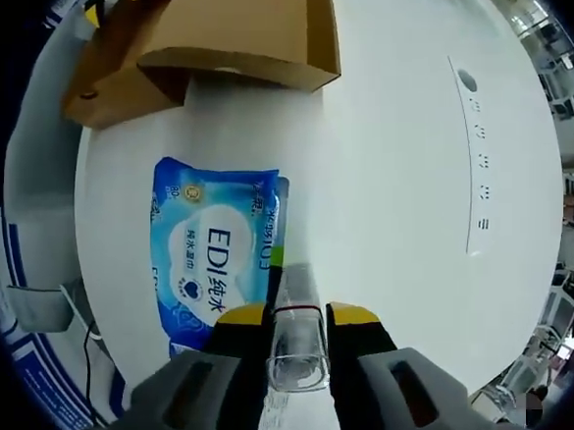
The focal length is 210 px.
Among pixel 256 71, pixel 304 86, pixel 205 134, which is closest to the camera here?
pixel 256 71

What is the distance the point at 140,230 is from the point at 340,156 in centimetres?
22.8

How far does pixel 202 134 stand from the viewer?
18.4 cm

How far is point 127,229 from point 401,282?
319 mm

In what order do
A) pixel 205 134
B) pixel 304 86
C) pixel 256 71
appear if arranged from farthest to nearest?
1. pixel 205 134
2. pixel 304 86
3. pixel 256 71

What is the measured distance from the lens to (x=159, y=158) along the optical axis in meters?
0.186

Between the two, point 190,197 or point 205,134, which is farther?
point 205,134

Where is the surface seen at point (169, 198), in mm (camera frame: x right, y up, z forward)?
(-97, 13, 151)

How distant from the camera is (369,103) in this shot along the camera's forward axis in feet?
0.580

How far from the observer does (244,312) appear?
93 mm

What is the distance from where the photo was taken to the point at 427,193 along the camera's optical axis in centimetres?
18.1

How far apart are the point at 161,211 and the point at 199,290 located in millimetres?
74

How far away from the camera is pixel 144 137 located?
185 millimetres

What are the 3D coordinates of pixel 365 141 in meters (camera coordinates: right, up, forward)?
(0.075, 0.071, 0.180)

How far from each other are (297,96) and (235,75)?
7.3 centimetres

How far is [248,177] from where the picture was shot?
0.150 meters

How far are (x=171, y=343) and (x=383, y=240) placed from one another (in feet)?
0.818

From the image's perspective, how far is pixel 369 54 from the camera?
17.2 cm

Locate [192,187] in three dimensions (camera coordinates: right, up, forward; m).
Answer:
(-0.073, 0.022, 0.148)

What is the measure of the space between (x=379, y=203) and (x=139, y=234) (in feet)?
0.850

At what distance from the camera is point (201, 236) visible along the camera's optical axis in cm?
15.2

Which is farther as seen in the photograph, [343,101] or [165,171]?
[343,101]

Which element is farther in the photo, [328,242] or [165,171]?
[328,242]
